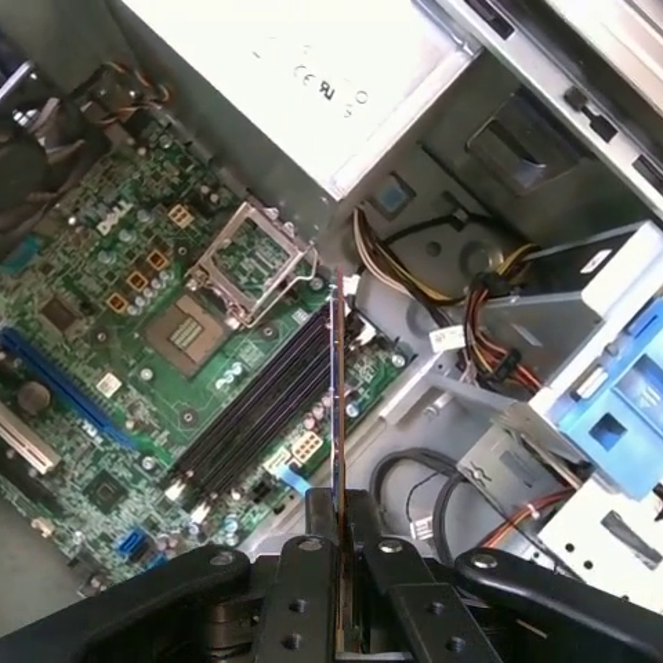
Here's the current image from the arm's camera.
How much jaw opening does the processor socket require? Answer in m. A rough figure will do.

0.04

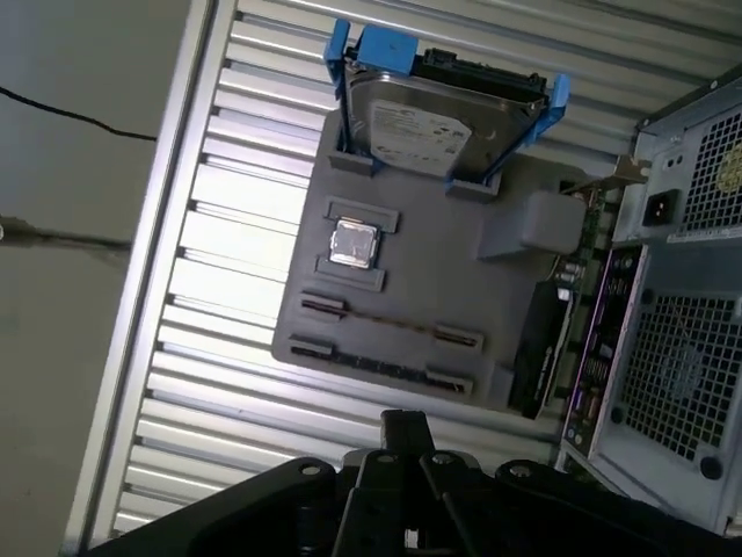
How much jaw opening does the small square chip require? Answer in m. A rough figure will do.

0.04

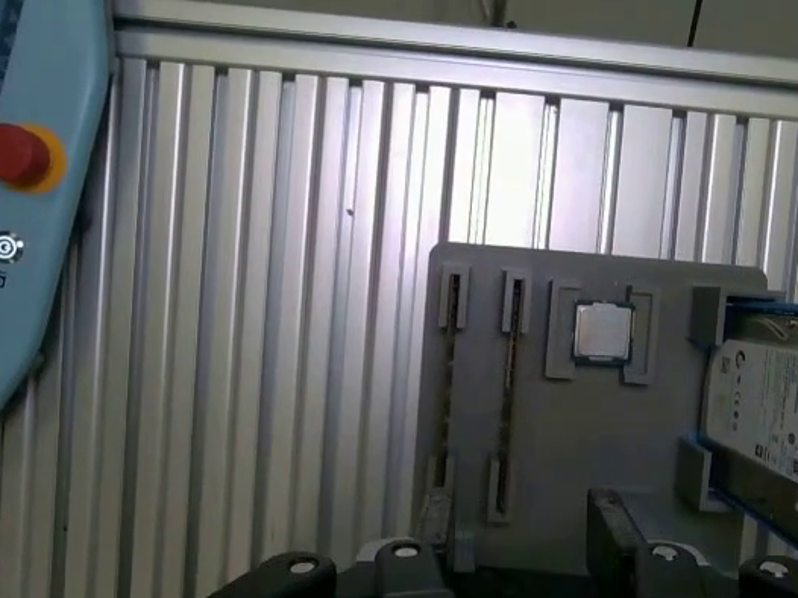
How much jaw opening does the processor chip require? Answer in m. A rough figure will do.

0.03

